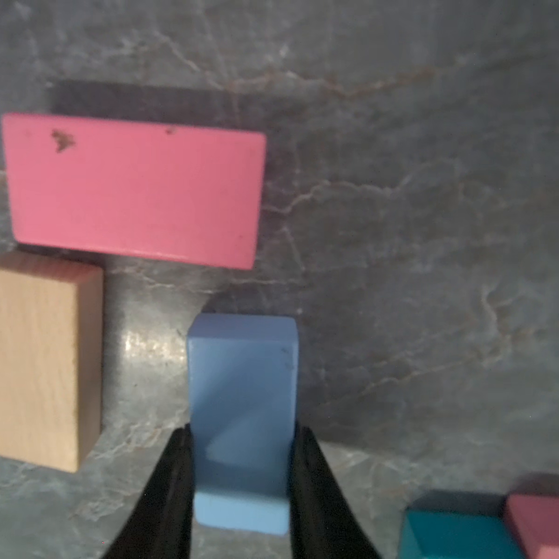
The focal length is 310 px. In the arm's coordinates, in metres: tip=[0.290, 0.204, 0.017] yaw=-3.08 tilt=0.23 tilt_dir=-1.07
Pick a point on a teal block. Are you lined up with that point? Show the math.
Teal block: at (438, 534)
Going straight down, the gripper lands at: (237, 452)
Offset right in the picture ≈ 0.064 m
Offset up in the picture ≈ -0.025 m
Picture right, in the arm's axes = (cos(yaw), sin(yaw)) = (cos(-3.08), sin(-3.08)) = (-0.998, -0.062)
Picture up, in the arm's axes = (-sin(yaw), cos(yaw)) = (0.062, -0.998)
Move = offset right × picture right + offset up × picture up = 0.064 × (-0.998, -0.062) + (-0.025) × (0.062, -0.998) = (-0.065, 0.021) m
New position = tip + move = (0.290, 0.204) + (-0.065, 0.021) = (0.225, 0.225) m
Length of the move = √((-0.065)² + 0.021²) = 0.068 m
Lined up (within 0.02 m)? 0.068 ≥ 0.02, so no
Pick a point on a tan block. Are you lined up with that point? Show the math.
Tan block: at (37, 296)
Going straight down, the gripper lands at: (237, 452)
Offset right in the picture ≈ -0.052 m
Offset up in the picture ≈ 0.047 m
Picture right, in the arm's axes = (cos(yaw), sin(yaw)) = (cos(-3.08), sin(-3.08)) = (-0.998, -0.062)
Picture up, in the arm's axes = (-sin(yaw), cos(yaw)) = (0.062, -0.998)
Move = offset right × picture right + offset up × picture up = -0.052 × (-0.998, -0.062) + 0.047 × (0.062, -0.998) = (0.055, -0.044) m
New position = tip + move = (0.290, 0.204) + (0.055, -0.044) = (0.345, 0.160) m
Length of the move = √(0.055² + (-0.044)²) = 0.070 m
Lined up (within 0.02 m)? 0.070 ≥ 0.02, so no
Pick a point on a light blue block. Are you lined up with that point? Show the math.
Light blue block: at (242, 348)
Going straight down, the gripper lands at: (237, 452)
Offset right in the picture ≈ 0.002 m
Offset up in the picture ≈ 0.035 m
Picture right, in the arm's axes = (cos(yaw), sin(yaw)) = (cos(-3.08), sin(-3.08)) = (-0.998, -0.062)
Picture up, in the arm's axes = (-sin(yaw), cos(yaw)) = (0.062, -0.998)
Move = offset right × picture right + offset up × picture up = 0.002 × (-0.998, -0.062) + 0.035 × (0.062, -0.998) = (0.000, -0.035) m
New position = tip + move = (0.290, 0.204) + (0.000, -0.035) = (0.290, 0.169) m
Length of the move = √(0.000² + (-0.035)²) = 0.035 m
Lined up (within 0.02 m)? 0.035 ≥ 0.02, so no
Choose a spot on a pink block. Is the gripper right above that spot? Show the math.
Pink block: at (133, 189)
Going straight down, the gripper lands at: (237, 452)
Offset right in the picture ≈ -0.023 m
Offset up in the picture ≈ 0.073 m
Picture right, in the arm's axes = (cos(yaw), sin(yaw)) = (cos(-3.08), sin(-3.08)) = (-0.998, -0.062)
Picture up, in the arm's axes = (-sin(yaw), cos(yaw)) = (0.062, -0.998)
Move = offset right × picture right + offset up × picture up = -0.023 × (-0.998, -0.062) + 0.073 × (0.062, -0.998) = (0.027, -0.071) m
New position = tip + move = (0.290, 0.204) + (0.027, -0.071) = (0.317, 0.133) m
Length of the move = √(0.027² + (-0.071)²) = 0.076 m
Lined up (within 0.02 m)? 0.076 ≥ 0.02, so no
